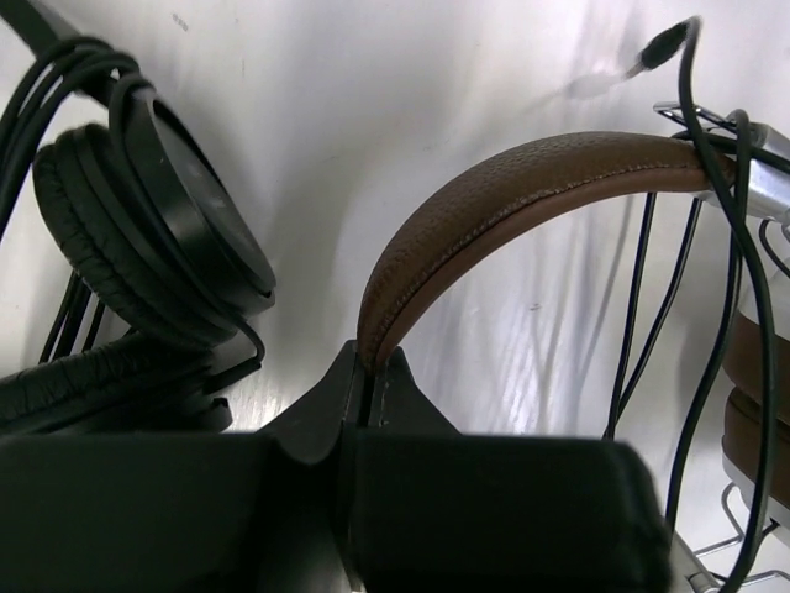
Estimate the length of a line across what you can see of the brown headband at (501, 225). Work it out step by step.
Actual size ≈ 8.1 cm
Endpoints: (362, 303), (663, 137)
Apparent size = sqrt((663 - 362)^2 + (303 - 137)^2) = 344 px
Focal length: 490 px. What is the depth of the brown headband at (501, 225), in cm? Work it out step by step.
Depth = focal length * actual size / apparent size = 490 * 8.1 / 344 = 11.5 cm
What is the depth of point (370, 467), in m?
0.034
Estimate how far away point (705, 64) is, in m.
0.184
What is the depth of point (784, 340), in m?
0.149
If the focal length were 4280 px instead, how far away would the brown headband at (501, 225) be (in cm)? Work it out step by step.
Depth = focal length * actual size / apparent size = 4280 * 8.1 / 344 = 100.8 cm
